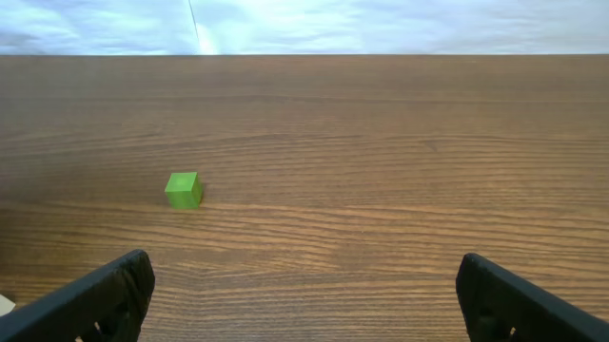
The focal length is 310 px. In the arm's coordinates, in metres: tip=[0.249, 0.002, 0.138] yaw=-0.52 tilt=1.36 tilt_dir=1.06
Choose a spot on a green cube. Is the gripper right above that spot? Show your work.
Green cube: at (183, 188)
Where the gripper would land: below the image
Gap right in the image ≈ -0.126 m
Gap up in the image ≈ 0.166 m
Image right, in the arm's axes = (cos(yaw), sin(yaw)) = (cos(-0.52), sin(-0.52)) = (0.868, -0.497)
Image up, in the arm's axes = (-sin(yaw), cos(yaw)) = (0.497, 0.868)
Move = gap right × image right + gap up × image up = -0.126 × (0.868, -0.497) + 0.166 × (0.497, 0.868) = (-0.027, 0.207) m
New position = tip + move = (0.249, 0.002) + (-0.027, 0.207) = (0.222, 0.209) m
Distance to move = √((-0.027)² + 0.207²) = 0.209 m
Lined up (within 0.02 m)? 0.209 ≥ 0.02, so no
